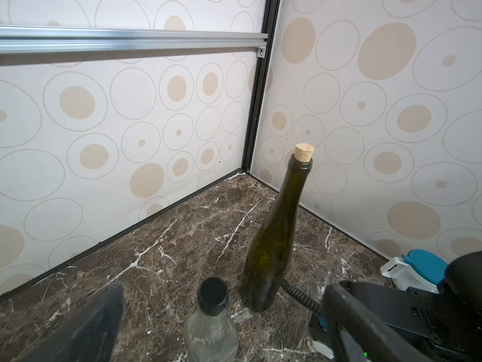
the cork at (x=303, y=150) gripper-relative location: right: 100 mm / up: 7 mm / forward: 173 mm
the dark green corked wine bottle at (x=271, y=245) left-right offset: right: 79 mm
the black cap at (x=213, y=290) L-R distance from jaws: left: 8 mm
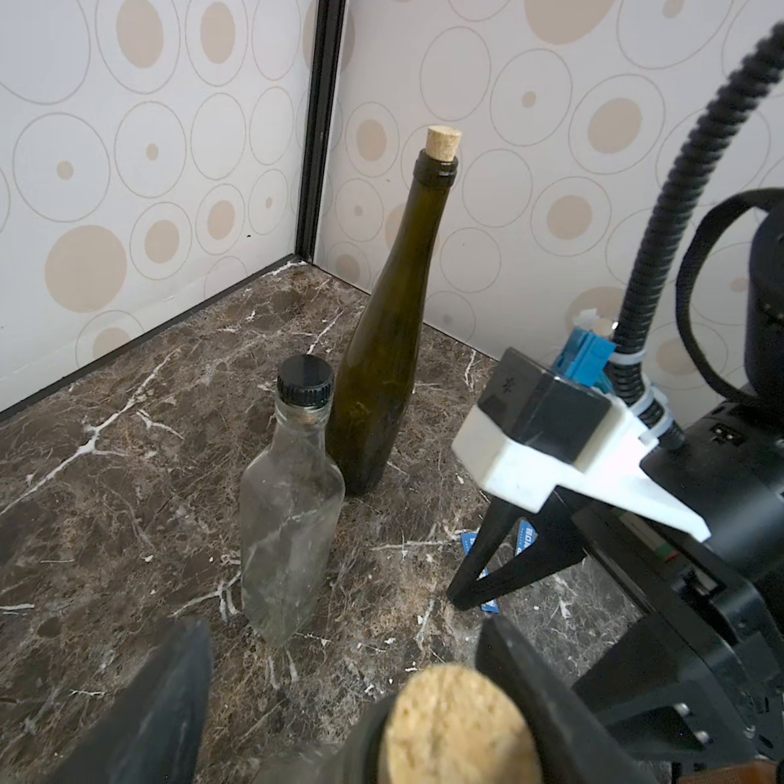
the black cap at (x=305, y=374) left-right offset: left: 18 mm
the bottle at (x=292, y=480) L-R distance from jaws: left: 29 mm
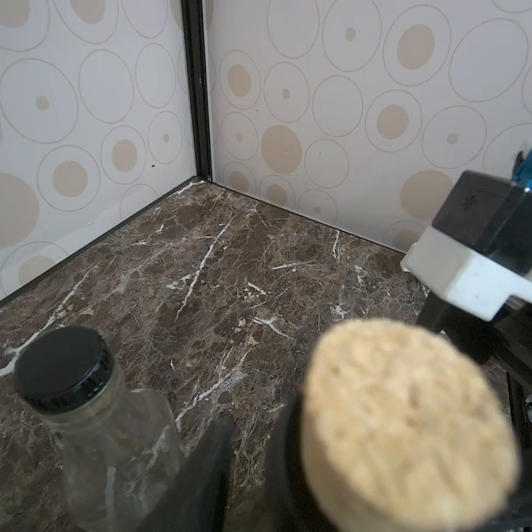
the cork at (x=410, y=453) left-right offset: right: 12 mm
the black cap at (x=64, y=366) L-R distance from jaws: left: 82 mm
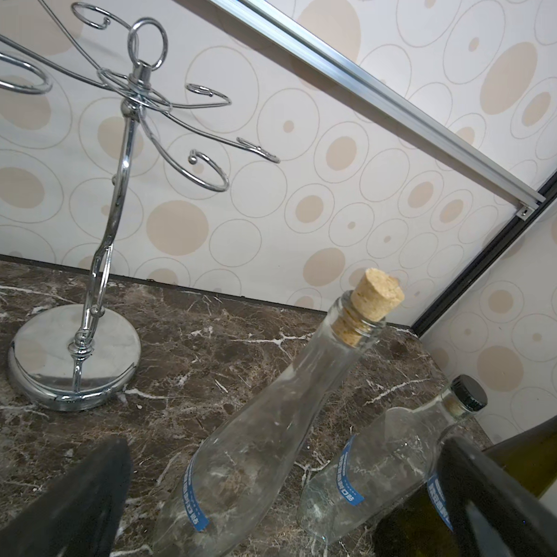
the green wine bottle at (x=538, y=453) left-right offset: right: 231 mm
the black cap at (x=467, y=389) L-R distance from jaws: right: 157 mm
